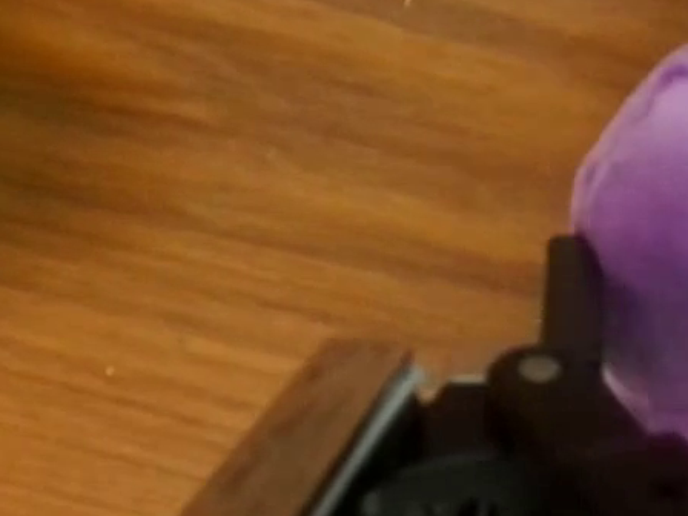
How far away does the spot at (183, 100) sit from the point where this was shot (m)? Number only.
0.208
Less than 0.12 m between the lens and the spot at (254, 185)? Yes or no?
No
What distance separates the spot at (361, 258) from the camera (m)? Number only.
0.207
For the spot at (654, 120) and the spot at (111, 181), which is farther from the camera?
spot at (111, 181)
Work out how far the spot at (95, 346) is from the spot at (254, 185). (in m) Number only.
0.046
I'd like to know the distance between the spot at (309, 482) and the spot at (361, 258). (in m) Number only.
0.102
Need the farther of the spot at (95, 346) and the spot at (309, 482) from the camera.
spot at (95, 346)
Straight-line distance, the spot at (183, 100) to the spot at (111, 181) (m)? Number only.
0.021
